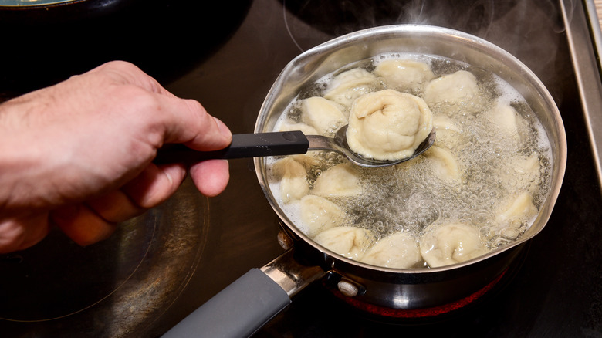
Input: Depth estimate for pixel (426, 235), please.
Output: 30.4 centimeters
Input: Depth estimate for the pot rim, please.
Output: 34.3 centimeters
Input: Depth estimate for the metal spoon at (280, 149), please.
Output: 27.3 centimeters
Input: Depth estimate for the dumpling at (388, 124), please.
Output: 30.2 centimeters
